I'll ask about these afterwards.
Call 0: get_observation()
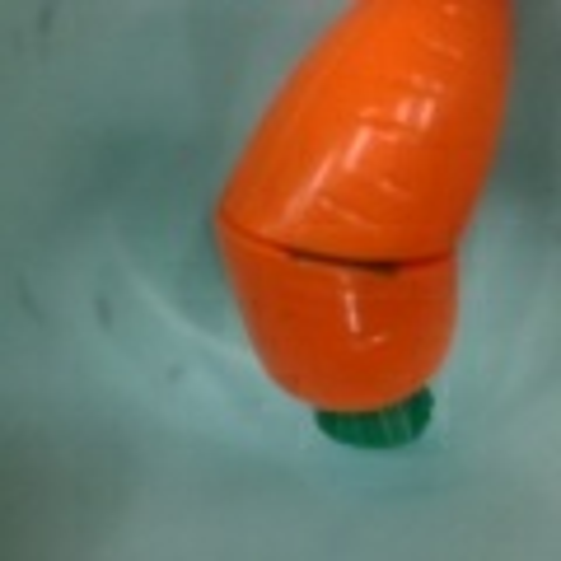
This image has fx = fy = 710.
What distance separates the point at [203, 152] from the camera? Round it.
0.12 metres
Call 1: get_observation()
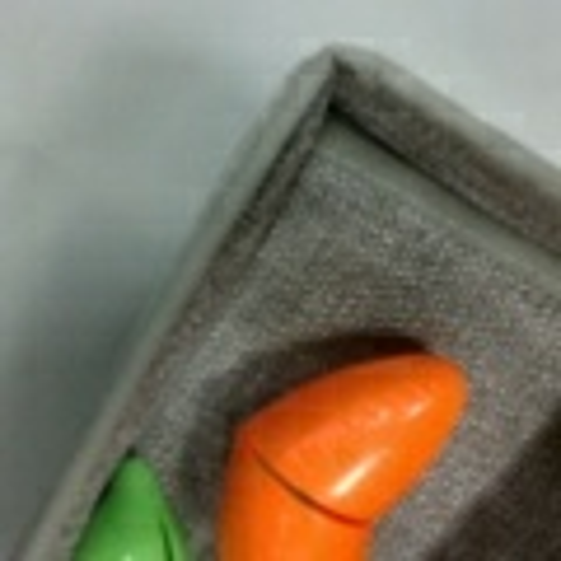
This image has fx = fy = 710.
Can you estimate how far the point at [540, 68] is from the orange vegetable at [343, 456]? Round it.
0.18 metres
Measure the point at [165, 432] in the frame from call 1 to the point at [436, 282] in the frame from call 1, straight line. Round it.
0.07 metres
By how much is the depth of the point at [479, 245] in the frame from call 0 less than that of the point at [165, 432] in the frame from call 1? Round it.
0.04 metres
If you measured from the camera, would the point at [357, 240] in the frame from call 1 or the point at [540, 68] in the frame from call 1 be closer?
the point at [357, 240] in the frame from call 1
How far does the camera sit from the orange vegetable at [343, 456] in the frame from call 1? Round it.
0.15 metres
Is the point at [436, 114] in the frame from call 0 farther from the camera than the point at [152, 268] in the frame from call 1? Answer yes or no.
no
